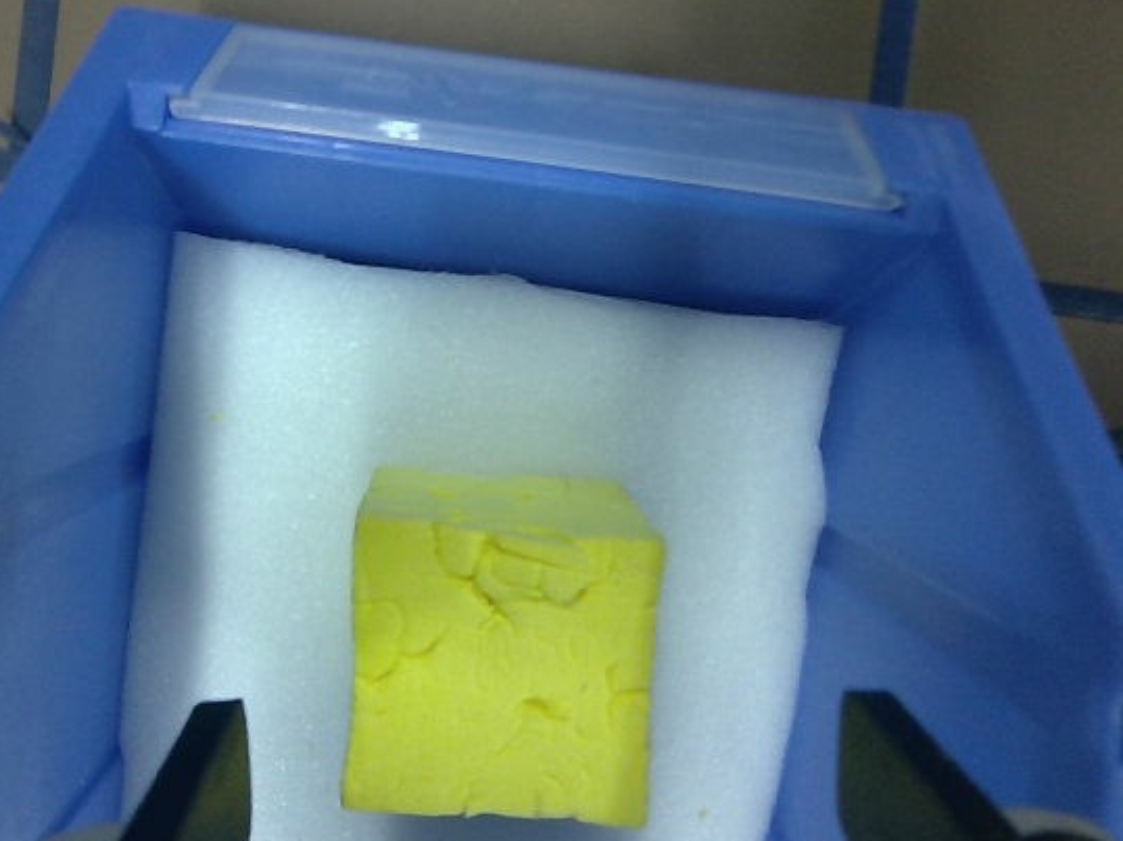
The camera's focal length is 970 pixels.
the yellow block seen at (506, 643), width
Roughly 58 mm
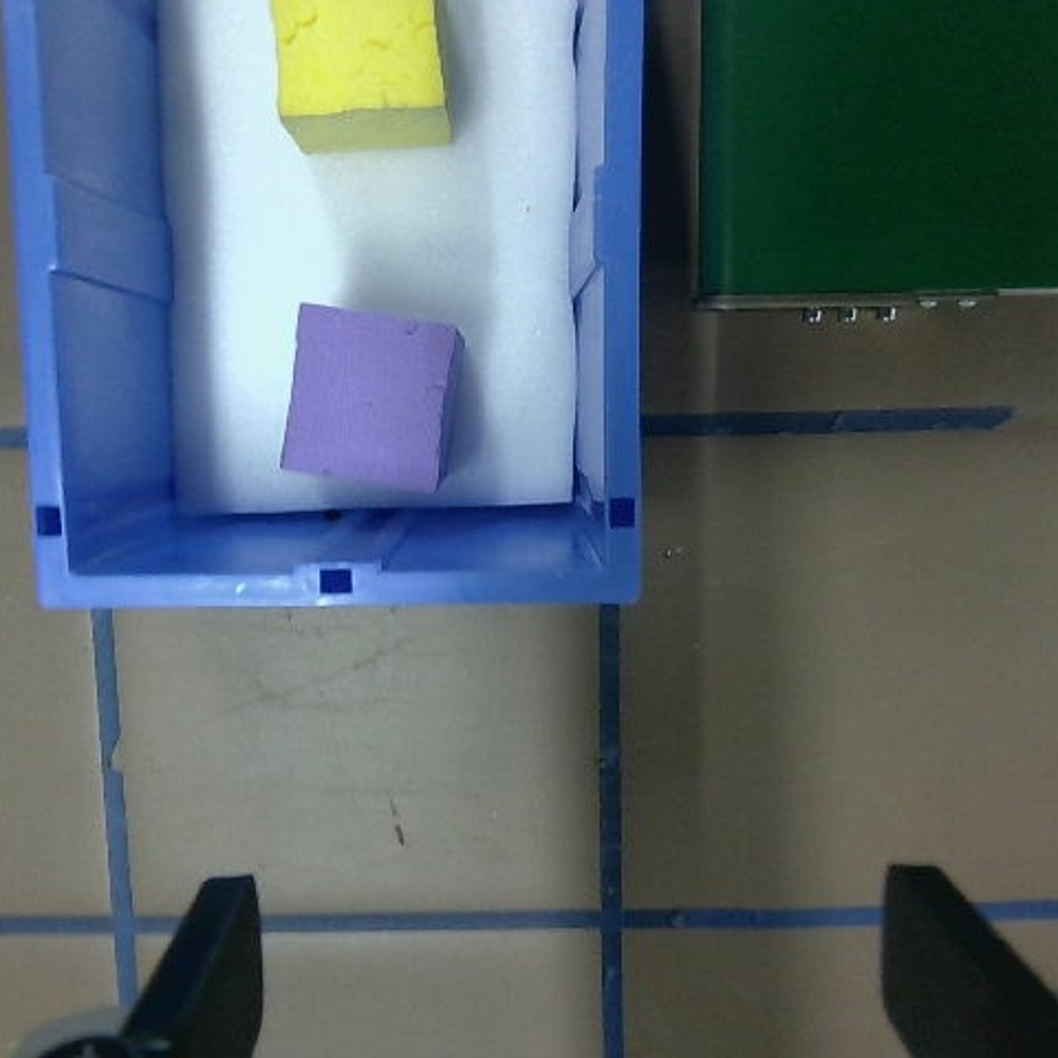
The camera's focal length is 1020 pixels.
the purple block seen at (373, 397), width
Roughly 60 mm
